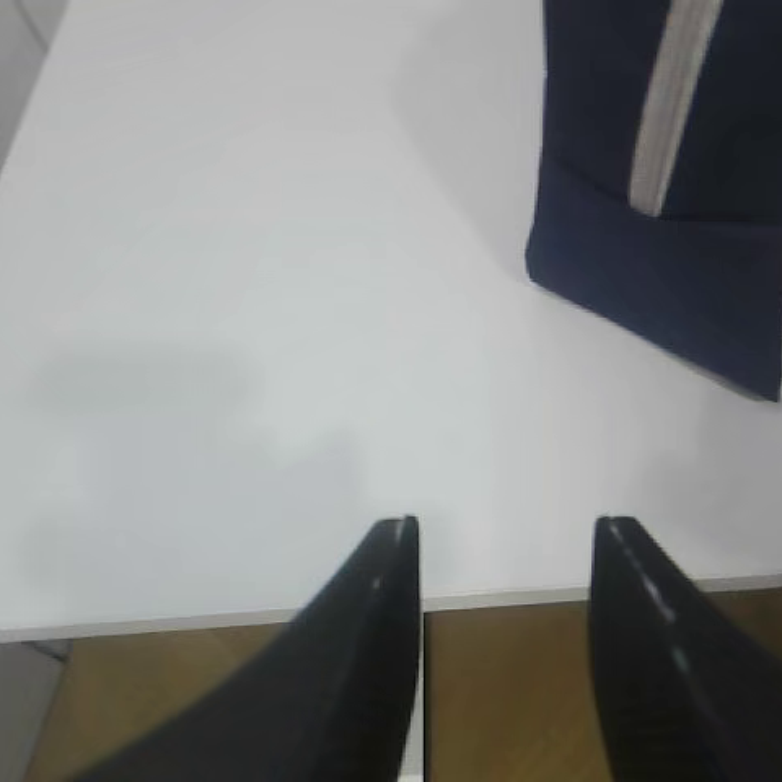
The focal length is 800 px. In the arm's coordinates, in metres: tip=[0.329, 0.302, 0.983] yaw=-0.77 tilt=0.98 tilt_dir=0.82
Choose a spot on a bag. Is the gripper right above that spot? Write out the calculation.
Bag: at (688, 259)
Going straight down, the gripper lands at: (516, 777)
Error right in the image ≈ 0.062 m
Error up in the image ≈ 0.153 m
Image right, in the arm's axes = (cos(yaw), sin(yaw)) = (cos(-0.77), sin(-0.77)) = (0.718, -0.696)
Image up, in the arm's axes = (-sin(yaw), cos(yaw)) = (0.696, 0.718)
Move = error right × image right + error up × image up = 0.062 × (0.718, -0.696) + 0.153 × (0.696, 0.718) = (0.151, 0.067) m
Target = tip + move = (0.329, 0.302) + (0.151, 0.067) = (0.480, 0.369) m
Length of the move = √(0.151² + 0.067²) = 0.165 m
Lined up (within 0.02 m)? 0.165 ≥ 0.02, so no
